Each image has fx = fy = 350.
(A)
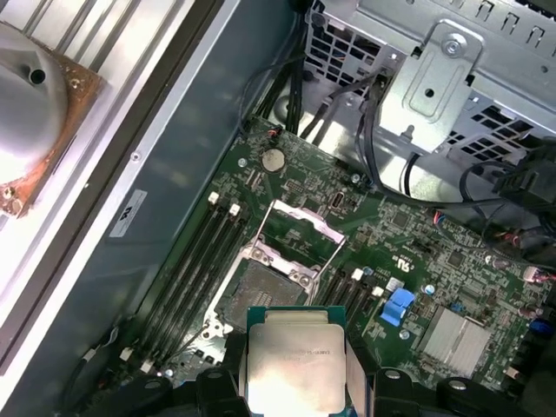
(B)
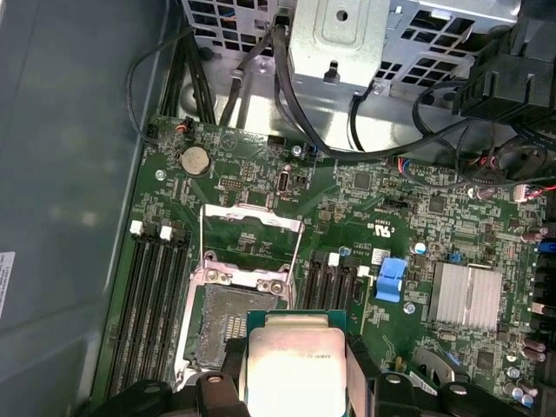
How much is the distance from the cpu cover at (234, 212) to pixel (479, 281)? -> 7.1 inches.
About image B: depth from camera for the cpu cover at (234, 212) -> 9.8 inches.
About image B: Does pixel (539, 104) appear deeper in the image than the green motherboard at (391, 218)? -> Nope.
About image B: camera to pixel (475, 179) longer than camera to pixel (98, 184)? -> Yep.
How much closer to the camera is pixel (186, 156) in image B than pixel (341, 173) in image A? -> 2.3 inches.
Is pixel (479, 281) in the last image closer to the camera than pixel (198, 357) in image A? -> Yep.
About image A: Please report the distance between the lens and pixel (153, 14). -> 13.4 inches.
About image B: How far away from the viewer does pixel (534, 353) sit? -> 9.5 inches.
